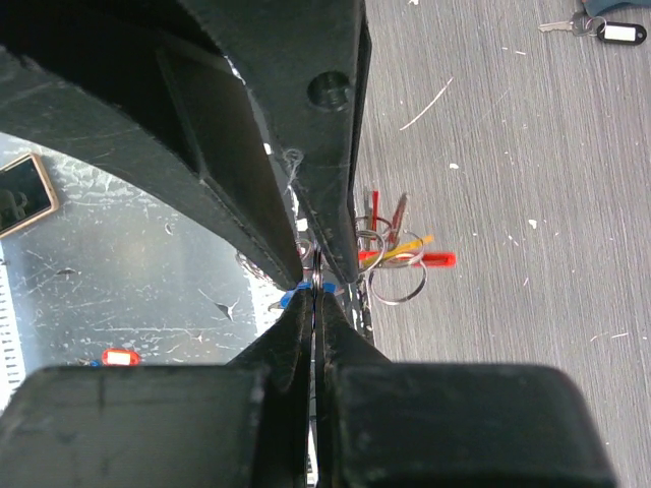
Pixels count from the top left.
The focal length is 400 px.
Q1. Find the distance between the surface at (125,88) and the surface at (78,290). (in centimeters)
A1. 53.7 cm

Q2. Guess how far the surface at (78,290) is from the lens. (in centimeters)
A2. 51.5 cm

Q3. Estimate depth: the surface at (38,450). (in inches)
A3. 1.2 in

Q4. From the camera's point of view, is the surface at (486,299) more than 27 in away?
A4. no

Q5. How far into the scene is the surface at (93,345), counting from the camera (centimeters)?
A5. 51.8 cm

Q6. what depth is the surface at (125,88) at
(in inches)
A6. 2.6 in

